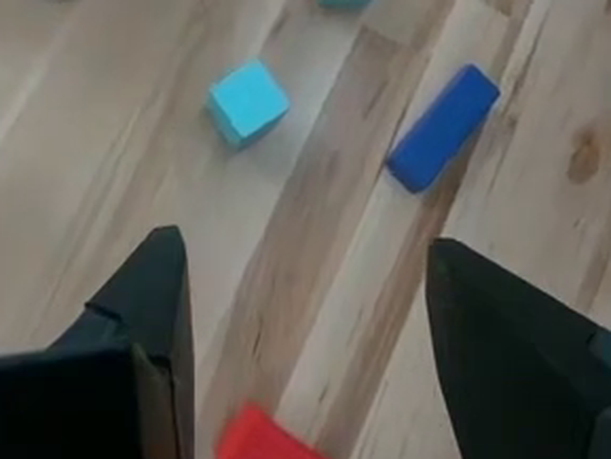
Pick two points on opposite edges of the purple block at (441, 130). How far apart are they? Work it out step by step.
Real size ≈ 7.7 cm
Opposite edges: (400, 180), (486, 77)
Apparent size = sqrt((486 - 400)^2 + (180 - 77)^2) = 134 px
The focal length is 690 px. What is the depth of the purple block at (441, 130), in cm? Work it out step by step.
Distance = focal length * real size / apparent size = 690 * 7.7 / 134 = 39.6 cm
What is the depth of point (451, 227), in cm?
37.7
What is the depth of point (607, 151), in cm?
40.7
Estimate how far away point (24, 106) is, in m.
0.340
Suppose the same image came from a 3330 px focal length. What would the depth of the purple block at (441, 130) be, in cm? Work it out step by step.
Distance = focal length * real size / apparent size = 3330 * 7.7 / 134 = 191.4 cm
